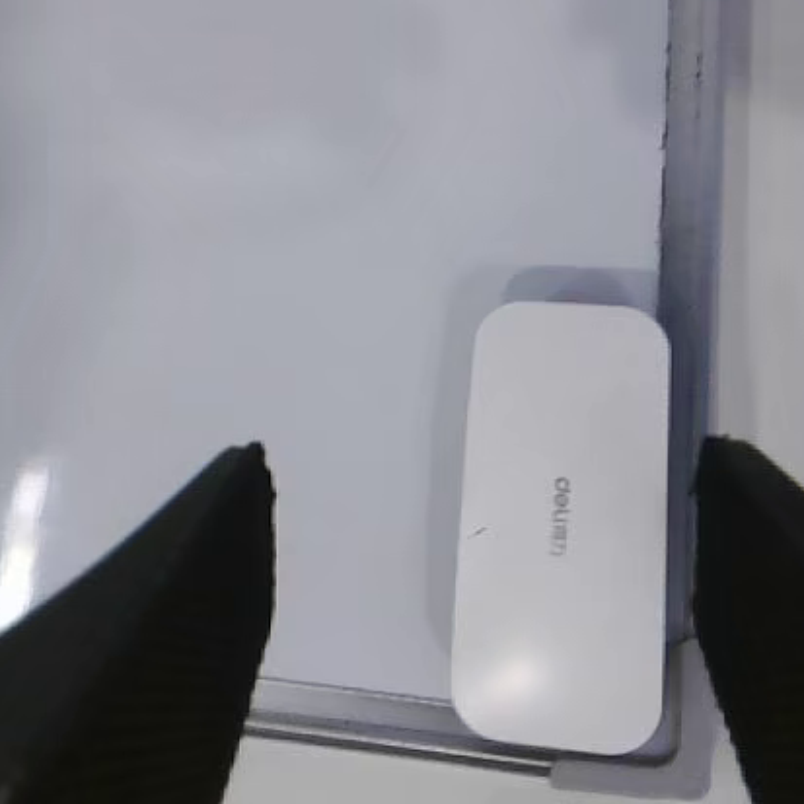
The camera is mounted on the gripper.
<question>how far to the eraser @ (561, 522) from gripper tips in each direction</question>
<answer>right: 2.7 cm, down: 10.3 cm and forward: 12.9 cm</answer>
